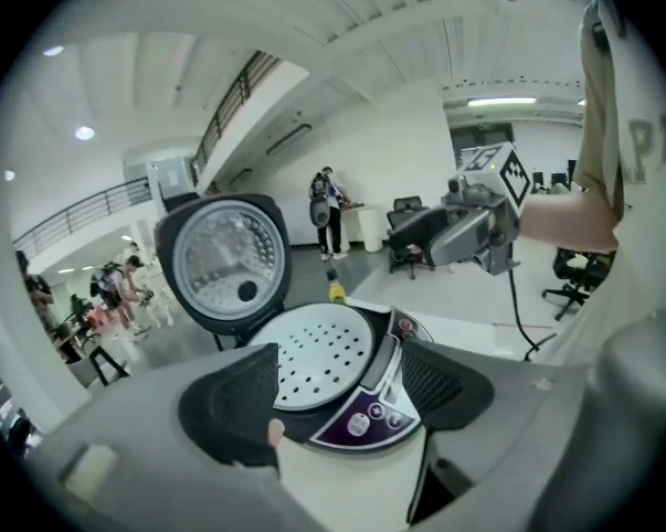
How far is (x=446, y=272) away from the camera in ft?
6.556

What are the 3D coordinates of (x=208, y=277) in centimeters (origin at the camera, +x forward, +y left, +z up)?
(27.2, 23.4, -2.3)

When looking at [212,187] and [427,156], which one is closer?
[427,156]

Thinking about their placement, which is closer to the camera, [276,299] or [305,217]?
[276,299]

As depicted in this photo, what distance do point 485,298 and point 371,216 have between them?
6.200 ft

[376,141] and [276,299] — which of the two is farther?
[376,141]

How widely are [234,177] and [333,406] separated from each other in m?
5.310

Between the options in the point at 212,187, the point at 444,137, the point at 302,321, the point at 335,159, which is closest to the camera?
the point at 302,321

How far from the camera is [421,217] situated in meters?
0.218

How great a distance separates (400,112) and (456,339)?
2.879 metres

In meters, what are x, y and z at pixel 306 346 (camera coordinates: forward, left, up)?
(0.320, 0.054, -0.164)

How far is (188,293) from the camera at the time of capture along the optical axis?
239mm

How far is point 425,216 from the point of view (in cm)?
21.6

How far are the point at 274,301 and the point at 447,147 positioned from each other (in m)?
2.728

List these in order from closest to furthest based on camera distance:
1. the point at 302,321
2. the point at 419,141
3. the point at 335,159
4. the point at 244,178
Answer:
the point at 302,321
the point at 419,141
the point at 335,159
the point at 244,178

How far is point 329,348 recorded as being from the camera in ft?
0.994

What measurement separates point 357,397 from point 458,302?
6.055 feet

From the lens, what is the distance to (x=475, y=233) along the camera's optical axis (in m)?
0.133

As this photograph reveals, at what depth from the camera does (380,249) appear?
271.9cm

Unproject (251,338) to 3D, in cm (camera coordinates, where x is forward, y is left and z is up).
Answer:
(30.9, 16.8, -14.9)

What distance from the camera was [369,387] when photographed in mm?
149

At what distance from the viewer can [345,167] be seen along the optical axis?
106.15 inches

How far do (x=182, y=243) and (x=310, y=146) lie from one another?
3.537 meters
